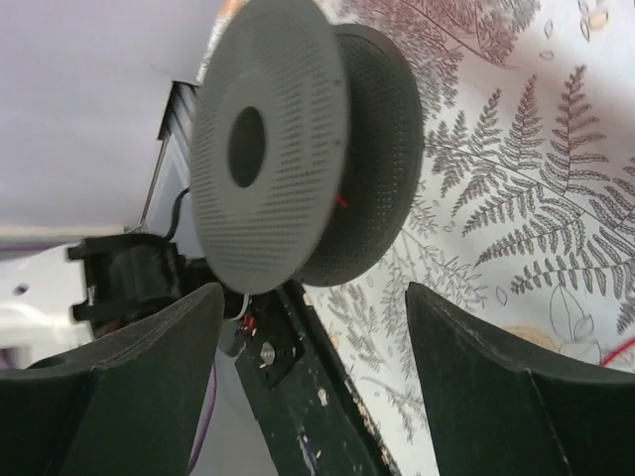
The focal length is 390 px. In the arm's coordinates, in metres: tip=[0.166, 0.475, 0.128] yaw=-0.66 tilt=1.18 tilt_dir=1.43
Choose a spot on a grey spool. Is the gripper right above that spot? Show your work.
Grey spool: at (380, 178)
Spot straight below the gripper: (460, 284)
Error right in the image ~ -0.051 m
Error up in the image ~ 0.068 m
Image right, in the arm's axes = (cos(yaw), sin(yaw)) = (cos(-0.66), sin(-0.66)) = (0.790, -0.613)
Image up, in the arm's axes = (-sin(yaw), cos(yaw)) = (0.613, 0.790)
Move = error right * image right + error up * image up = -0.051 * (0.790, -0.613) + 0.068 * (0.613, 0.790) = (0.001, 0.085) m
Goal = tip + move = (0.166, 0.475) + (0.001, 0.085) = (0.167, 0.560) m
Length of the move = sqrt(0.001**2 + 0.085**2) = 0.085 m
Lined up (within 0.02 m)? 0.085 >= 0.02, so no
